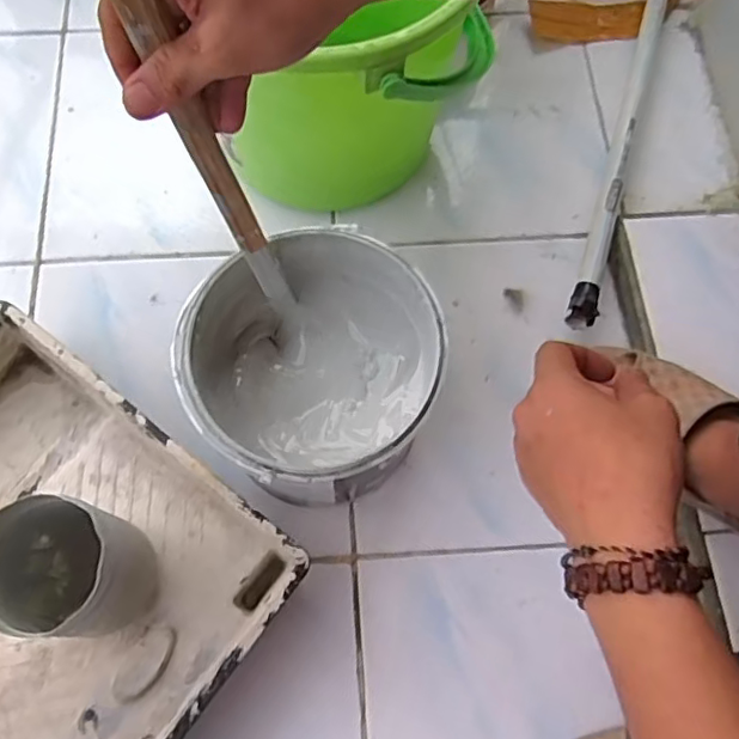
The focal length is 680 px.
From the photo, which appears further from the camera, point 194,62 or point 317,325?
point 317,325

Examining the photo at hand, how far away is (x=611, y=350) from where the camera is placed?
0.64 metres

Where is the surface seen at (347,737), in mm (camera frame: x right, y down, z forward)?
(-19, 293, 559)

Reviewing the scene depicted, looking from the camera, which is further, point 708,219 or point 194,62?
point 708,219

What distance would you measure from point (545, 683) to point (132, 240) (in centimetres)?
55.1

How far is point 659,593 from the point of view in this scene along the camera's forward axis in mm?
276

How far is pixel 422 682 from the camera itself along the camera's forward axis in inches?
22.37

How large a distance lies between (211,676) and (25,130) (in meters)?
0.58

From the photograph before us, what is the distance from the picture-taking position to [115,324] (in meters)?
0.65

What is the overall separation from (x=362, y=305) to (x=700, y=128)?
1.601 ft

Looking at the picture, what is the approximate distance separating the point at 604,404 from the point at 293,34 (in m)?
0.22

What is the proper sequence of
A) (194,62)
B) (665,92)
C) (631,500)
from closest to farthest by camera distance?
(194,62)
(631,500)
(665,92)

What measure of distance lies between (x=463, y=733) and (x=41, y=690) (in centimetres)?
32.8

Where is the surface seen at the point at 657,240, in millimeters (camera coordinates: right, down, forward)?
(280, -127, 668)

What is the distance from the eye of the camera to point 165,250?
0.67 meters

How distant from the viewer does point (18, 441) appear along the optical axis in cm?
61.7

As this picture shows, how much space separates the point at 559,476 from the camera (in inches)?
12.64

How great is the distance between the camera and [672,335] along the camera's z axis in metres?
0.63

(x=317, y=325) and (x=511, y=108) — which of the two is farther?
(x=511, y=108)

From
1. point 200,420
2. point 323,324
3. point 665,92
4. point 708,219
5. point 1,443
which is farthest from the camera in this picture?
point 665,92

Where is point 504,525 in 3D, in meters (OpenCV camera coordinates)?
(0.116, 0.134, 0.605)

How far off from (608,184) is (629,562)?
490 millimetres

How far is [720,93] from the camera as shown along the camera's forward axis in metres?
0.78
